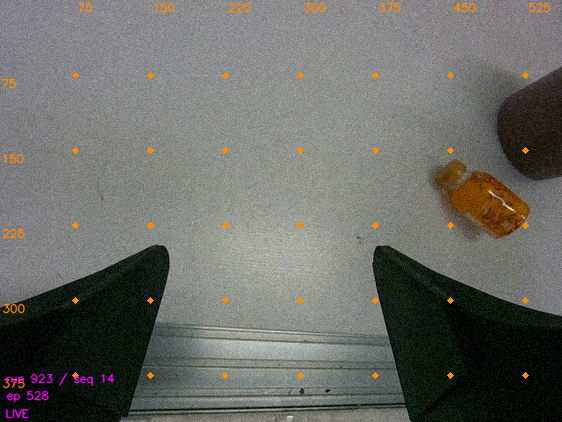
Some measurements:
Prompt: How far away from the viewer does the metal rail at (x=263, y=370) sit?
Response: approx. 36.3 centimeters

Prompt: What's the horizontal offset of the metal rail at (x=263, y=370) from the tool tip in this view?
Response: left 1.5 centimeters

